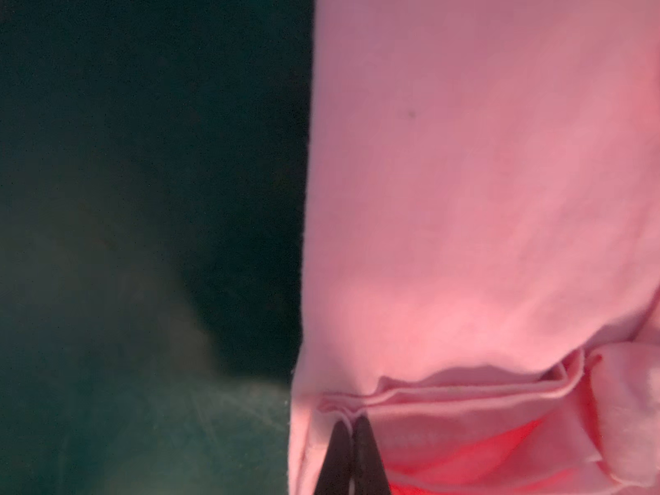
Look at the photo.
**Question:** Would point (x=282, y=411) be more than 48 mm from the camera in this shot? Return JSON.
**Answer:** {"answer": true}

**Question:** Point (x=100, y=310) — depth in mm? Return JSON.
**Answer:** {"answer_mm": 76}

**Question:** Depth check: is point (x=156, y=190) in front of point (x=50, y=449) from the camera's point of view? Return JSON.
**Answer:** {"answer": true}

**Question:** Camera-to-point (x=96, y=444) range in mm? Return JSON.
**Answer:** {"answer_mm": 95}

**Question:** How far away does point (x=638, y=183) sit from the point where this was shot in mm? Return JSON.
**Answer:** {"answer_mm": 73}

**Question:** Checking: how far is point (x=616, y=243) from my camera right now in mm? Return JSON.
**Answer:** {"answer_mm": 82}

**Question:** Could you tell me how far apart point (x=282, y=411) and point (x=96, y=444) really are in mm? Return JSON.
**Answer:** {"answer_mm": 59}

